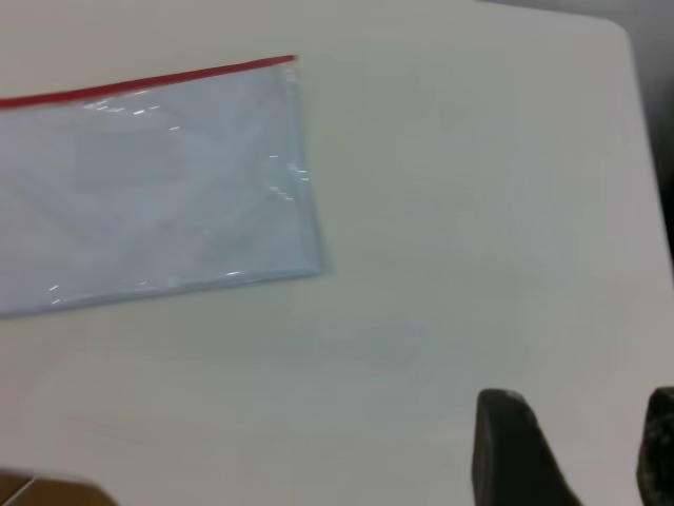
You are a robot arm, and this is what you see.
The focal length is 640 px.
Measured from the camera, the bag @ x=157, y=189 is 0.57 metres away.
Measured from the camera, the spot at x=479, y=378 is 0.50 metres away.
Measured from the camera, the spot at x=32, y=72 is 0.63 metres away.
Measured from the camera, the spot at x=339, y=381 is 0.49 metres away.
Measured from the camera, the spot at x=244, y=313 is 0.51 metres away.
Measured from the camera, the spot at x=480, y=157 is 0.61 metres away.
